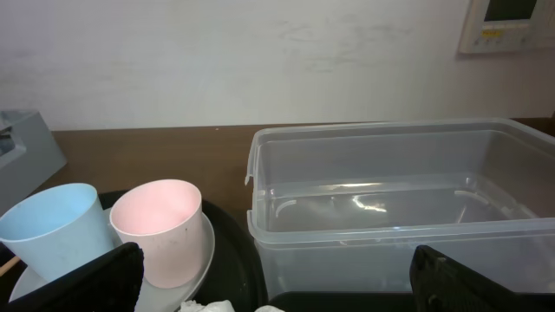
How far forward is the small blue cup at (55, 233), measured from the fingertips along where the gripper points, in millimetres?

109

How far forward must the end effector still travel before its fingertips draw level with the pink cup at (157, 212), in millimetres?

162

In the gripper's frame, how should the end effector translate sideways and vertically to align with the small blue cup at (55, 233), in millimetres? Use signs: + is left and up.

(182, -84)

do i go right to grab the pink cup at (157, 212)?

No

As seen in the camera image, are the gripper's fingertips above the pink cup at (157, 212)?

No

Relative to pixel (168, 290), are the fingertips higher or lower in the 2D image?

Higher

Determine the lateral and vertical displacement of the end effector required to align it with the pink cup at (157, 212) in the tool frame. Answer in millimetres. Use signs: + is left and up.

(120, -100)

